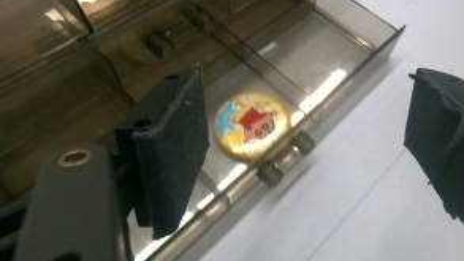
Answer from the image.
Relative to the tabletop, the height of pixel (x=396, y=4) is 0 mm.
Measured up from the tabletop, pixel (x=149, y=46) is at 51 mm.
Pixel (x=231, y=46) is 16 mm above the tabletop.
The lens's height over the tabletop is 175 mm.
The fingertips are 86 mm off the tabletop.
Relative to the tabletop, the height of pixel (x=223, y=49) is 17 mm.
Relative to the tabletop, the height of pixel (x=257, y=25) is 18 mm.
